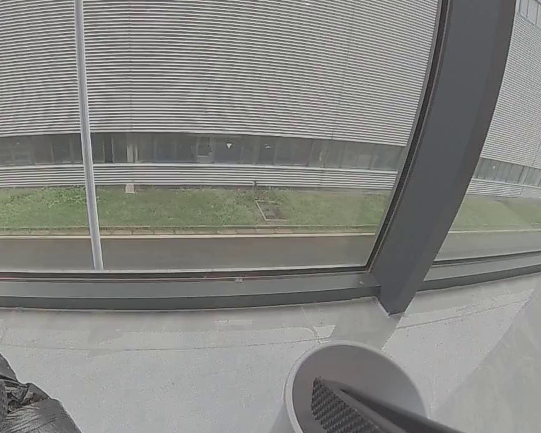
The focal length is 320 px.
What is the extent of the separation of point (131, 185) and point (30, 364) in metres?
0.474

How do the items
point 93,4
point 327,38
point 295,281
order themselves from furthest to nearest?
point 295,281 > point 327,38 > point 93,4

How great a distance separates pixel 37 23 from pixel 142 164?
37.2cm

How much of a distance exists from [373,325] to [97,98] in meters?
0.910

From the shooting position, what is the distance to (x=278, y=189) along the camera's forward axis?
2.708ft

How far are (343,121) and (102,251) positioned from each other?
67.6cm

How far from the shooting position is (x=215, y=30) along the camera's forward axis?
1.952 feet

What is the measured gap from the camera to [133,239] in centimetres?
75.4

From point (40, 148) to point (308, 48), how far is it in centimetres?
62.0

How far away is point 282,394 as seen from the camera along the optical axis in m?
0.670

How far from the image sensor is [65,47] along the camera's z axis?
0.498 meters

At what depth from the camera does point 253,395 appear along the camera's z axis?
649 mm

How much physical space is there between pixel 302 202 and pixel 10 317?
81.4cm

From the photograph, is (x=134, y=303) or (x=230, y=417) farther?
(x=134, y=303)

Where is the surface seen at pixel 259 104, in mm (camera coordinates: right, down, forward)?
(-15, -243, 703)

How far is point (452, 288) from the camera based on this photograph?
1.165 metres

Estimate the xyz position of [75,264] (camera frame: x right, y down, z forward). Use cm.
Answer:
(-49.7, 12.8, 72.9)

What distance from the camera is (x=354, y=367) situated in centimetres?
53.3

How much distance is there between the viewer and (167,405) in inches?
22.46

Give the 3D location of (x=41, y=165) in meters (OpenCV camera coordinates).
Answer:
(-0.489, -0.120, 0.583)

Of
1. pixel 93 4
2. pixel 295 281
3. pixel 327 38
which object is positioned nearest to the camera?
pixel 93 4

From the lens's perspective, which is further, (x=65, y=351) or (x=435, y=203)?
(x=435, y=203)
